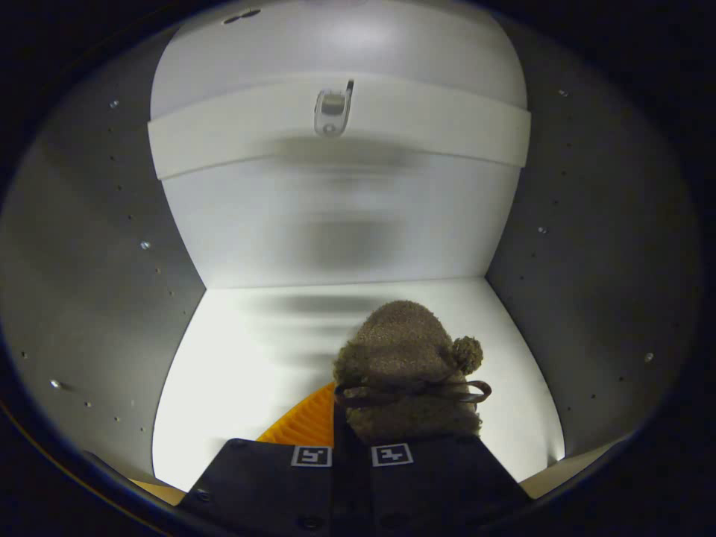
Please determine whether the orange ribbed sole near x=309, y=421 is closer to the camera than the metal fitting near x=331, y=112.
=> yep
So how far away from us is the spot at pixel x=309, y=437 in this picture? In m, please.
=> 0.072
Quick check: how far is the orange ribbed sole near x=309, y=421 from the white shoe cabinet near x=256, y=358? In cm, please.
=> 11.4
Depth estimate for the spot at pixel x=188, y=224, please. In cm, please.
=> 19.2
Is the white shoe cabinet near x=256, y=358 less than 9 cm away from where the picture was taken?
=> nope
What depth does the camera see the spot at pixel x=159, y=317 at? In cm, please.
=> 16.1
